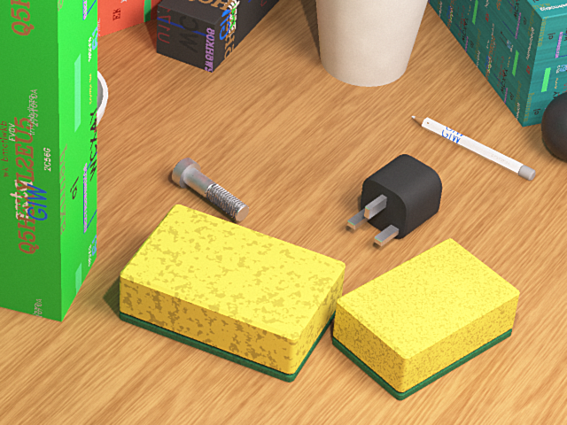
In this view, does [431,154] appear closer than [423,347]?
No

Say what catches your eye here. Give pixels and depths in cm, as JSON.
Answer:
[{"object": "plug", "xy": [399, 198], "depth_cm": 121.1}, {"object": "pencil", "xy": [476, 148], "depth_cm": 130.0}]

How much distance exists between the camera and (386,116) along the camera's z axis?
1.331 m

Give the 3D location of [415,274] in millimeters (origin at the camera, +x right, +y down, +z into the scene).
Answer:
(79, 37, 1155)

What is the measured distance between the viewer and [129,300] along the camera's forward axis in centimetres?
114.7

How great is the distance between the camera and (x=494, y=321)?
3.769ft

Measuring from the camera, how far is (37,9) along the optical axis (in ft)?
3.325

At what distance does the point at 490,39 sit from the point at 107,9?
268 millimetres

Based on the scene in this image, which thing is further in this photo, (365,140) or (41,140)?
(365,140)

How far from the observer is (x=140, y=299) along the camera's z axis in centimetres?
114.3

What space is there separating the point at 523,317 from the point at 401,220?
0.322 ft

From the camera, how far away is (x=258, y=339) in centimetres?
112.0

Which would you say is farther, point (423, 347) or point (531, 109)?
point (531, 109)

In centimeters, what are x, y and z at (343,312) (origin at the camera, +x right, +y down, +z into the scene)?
(3.5, 5.9, 113.4)

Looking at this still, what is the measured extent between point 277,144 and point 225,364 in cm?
21.0

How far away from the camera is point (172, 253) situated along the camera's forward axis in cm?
115.4

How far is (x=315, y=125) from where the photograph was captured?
1318 millimetres

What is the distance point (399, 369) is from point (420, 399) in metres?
0.029
